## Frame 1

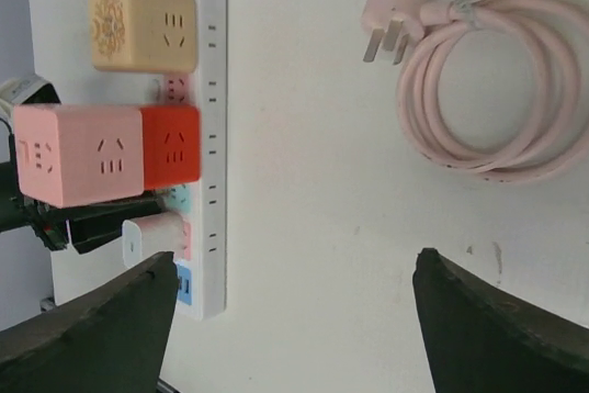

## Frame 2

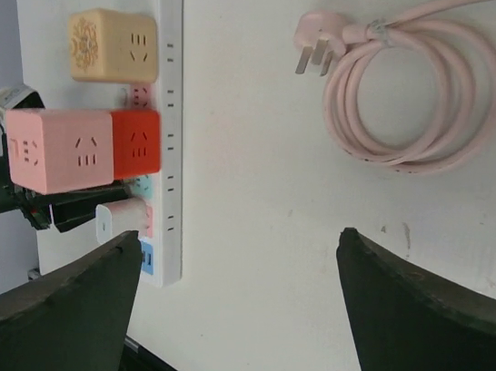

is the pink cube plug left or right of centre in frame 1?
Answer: left
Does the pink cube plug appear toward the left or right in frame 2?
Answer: left
